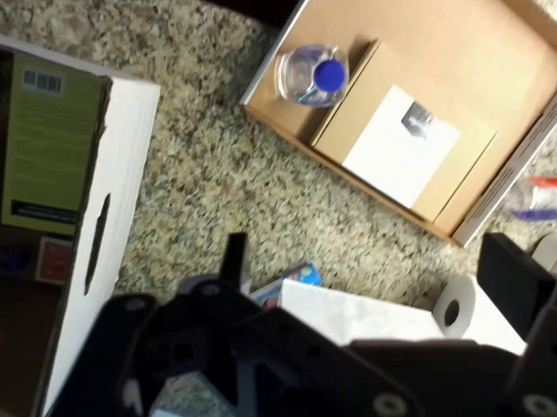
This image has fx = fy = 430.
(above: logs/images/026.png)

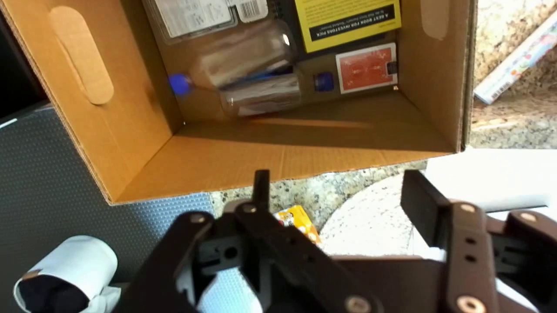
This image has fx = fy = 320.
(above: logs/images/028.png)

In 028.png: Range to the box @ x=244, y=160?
413 mm.
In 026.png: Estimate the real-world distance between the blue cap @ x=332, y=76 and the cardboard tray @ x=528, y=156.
399 mm.
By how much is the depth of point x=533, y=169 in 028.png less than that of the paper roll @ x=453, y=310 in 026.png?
191 mm.
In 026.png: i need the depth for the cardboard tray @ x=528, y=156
635 mm.
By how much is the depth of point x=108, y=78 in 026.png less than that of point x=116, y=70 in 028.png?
97 mm.
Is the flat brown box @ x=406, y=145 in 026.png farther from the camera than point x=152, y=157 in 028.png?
Yes.
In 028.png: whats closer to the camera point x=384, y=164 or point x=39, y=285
Point x=384, y=164.
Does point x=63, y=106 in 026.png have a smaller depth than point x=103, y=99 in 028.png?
No.
